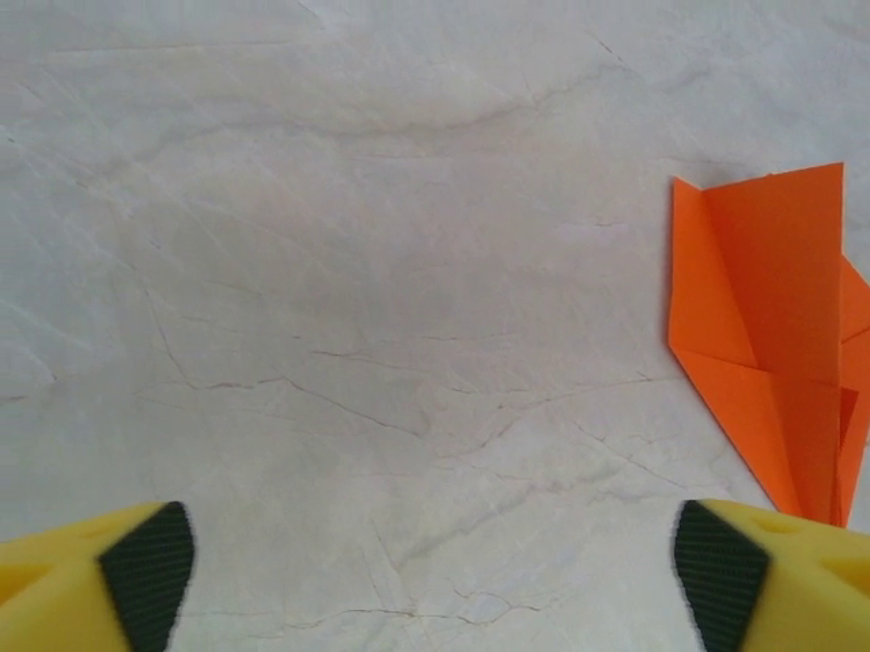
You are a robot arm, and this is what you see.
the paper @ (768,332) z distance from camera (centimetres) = 26.3
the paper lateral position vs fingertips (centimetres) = right 16.9
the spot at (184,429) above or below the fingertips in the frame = above
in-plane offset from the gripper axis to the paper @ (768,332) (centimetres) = right 16.9, down 4.5
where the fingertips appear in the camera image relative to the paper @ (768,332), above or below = below
